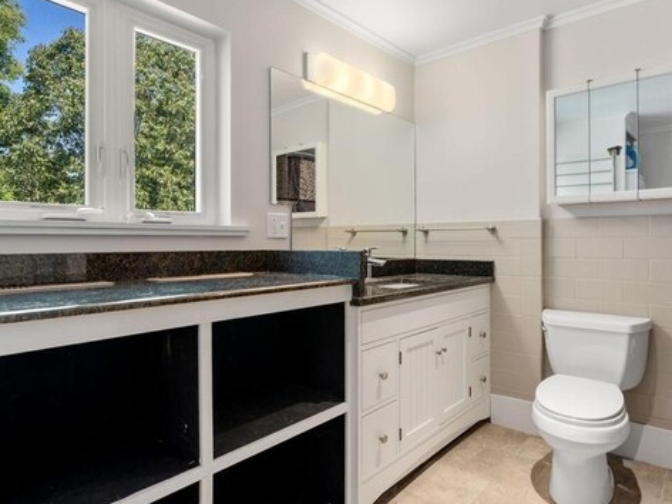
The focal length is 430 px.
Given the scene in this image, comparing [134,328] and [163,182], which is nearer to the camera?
[134,328]

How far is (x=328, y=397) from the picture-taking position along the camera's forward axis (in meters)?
1.64

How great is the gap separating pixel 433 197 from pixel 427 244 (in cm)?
30

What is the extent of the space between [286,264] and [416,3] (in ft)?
4.86

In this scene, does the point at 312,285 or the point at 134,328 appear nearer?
the point at 134,328

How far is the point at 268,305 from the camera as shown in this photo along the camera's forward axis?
1360 millimetres

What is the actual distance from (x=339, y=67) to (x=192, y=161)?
0.94 m

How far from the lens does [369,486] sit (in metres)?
1.67

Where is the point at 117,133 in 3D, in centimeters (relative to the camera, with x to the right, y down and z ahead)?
(-80, -44, 164)

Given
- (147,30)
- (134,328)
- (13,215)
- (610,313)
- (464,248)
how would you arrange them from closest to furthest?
(134,328) → (13,215) → (147,30) → (610,313) → (464,248)

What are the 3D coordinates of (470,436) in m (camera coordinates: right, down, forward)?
(0.74, 1.00, 2.34)

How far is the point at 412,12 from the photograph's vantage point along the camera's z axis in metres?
2.24

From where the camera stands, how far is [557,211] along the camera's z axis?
2.29m

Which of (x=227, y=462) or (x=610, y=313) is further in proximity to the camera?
(x=610, y=313)

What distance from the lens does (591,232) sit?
7.18 feet

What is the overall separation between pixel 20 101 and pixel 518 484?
2398 mm

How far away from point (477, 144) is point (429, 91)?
52 cm

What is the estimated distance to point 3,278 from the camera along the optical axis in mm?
1337

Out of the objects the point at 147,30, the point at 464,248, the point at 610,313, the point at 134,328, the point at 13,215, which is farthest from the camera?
the point at 464,248

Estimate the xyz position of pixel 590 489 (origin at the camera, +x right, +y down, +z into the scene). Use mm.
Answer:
(1001, 929, 1673)

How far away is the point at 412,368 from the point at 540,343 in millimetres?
887

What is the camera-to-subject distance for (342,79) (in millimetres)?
2294

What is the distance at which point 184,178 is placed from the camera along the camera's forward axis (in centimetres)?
186
